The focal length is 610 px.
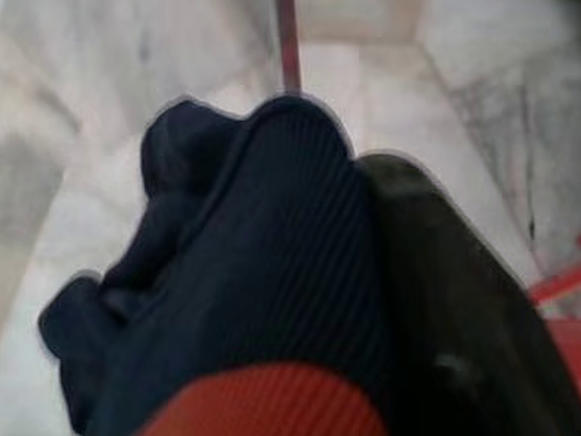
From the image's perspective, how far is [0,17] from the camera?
69.0 cm

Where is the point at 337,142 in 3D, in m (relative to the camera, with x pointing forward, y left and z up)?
(0.079, -0.006, 0.010)

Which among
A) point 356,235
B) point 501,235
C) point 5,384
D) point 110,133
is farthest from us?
point 501,235

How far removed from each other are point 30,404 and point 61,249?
0.165 metres

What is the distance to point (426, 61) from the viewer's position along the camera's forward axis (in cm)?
79.7

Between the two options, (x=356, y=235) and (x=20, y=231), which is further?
(x=20, y=231)

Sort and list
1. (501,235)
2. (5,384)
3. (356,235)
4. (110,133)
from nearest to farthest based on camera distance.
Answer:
1. (356,235)
2. (5,384)
3. (110,133)
4. (501,235)

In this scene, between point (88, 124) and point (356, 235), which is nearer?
point (356, 235)

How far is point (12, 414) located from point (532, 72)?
0.773m

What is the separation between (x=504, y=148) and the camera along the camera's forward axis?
79.9 centimetres

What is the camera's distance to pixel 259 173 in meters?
0.075

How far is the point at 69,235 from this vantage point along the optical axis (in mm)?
658

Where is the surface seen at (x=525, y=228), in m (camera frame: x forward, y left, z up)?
(0.782, -0.301, -0.013)

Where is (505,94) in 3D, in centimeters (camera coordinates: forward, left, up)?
(81.5, -29.0, 16.8)

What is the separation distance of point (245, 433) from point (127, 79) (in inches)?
27.05

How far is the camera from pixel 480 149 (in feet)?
2.593

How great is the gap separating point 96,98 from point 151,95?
0.211 ft

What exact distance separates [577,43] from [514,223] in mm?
291

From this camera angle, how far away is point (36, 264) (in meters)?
0.646

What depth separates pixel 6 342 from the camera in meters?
0.626

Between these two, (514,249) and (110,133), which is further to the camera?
(514,249)

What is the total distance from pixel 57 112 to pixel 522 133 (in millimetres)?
594

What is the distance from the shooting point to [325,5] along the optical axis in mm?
779
